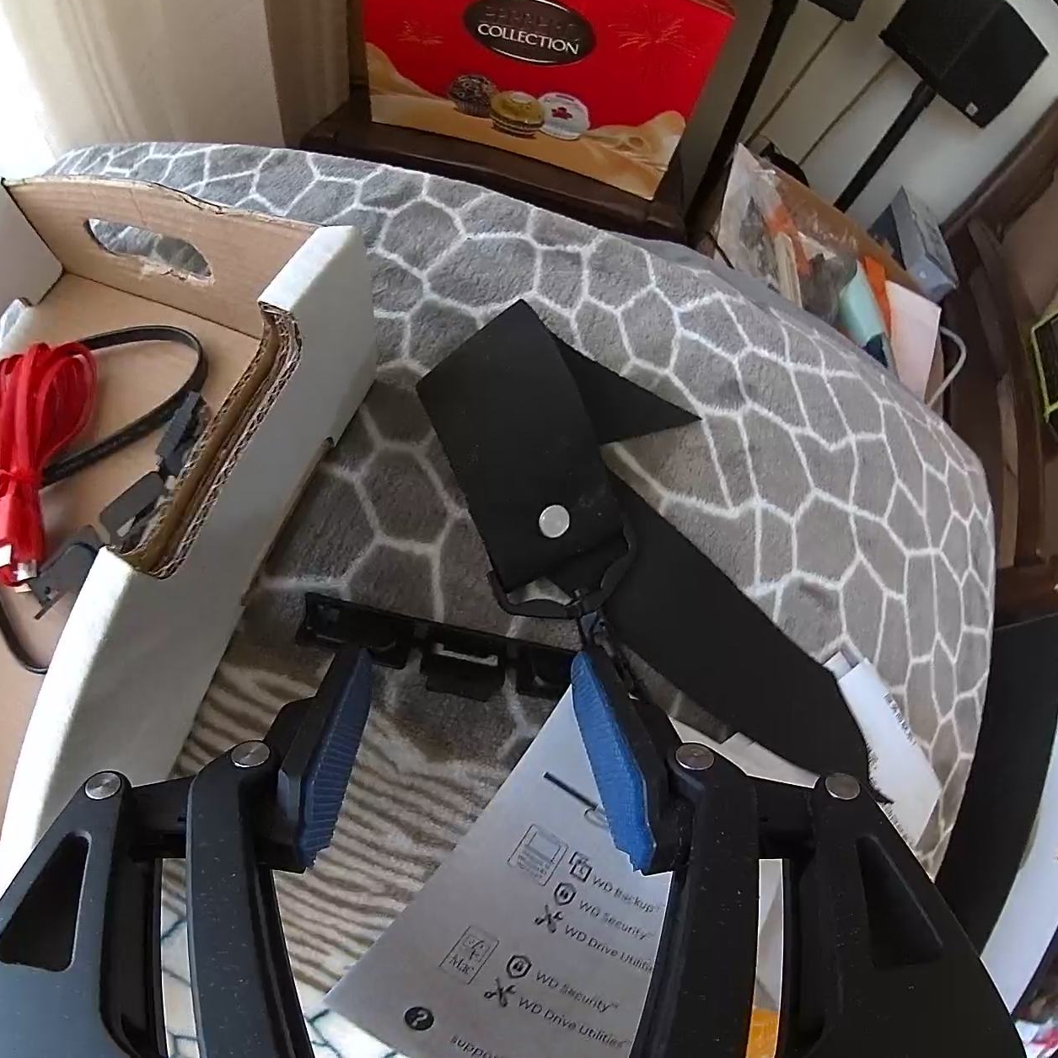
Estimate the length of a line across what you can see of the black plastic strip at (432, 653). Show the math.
True size: about 1.8 cm
Edges: (425, 685), (440, 622)
Size in the image = sqrt((440 - 425)^2 + (685 - 622)^2) = 65 px
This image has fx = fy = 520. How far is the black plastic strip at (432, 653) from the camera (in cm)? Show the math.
Distance from the camera = focal length * true size / size in the image = 520 * 1.8 / 65 = 14.4 cm
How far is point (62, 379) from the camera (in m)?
0.125
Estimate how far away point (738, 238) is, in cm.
38.7
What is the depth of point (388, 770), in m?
0.126
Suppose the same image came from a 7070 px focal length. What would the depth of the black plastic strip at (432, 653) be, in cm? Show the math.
Distance from the camera = focal length * true size / size in the image = 7070 * 1.8 / 65 = 195.8 cm
